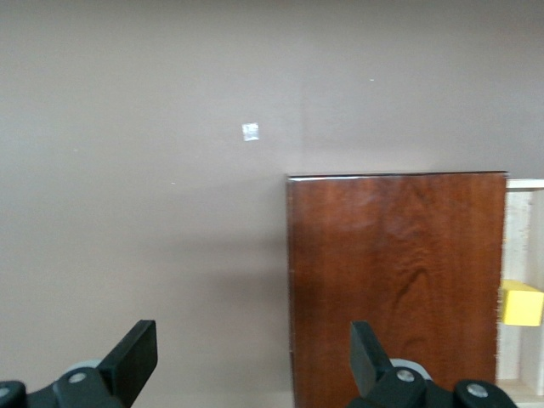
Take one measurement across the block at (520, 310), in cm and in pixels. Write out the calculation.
Actual size ≈ 5.8 cm
Opposite edges: (520, 325), (522, 283)
Size in the image = √((522 - 520)² + (325 - 283)²) = 42 px
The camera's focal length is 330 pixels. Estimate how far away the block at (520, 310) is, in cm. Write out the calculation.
Distance = focal length · actual size / size in the image = 330 · 5.8 / 42 = 45.6 cm
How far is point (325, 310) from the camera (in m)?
0.401
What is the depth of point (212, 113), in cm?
57.7
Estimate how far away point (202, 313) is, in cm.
61.9
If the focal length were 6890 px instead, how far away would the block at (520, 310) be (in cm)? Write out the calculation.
Distance = focal length · actual size / size in the image = 6890 · 5.8 / 42 = 951.5 cm
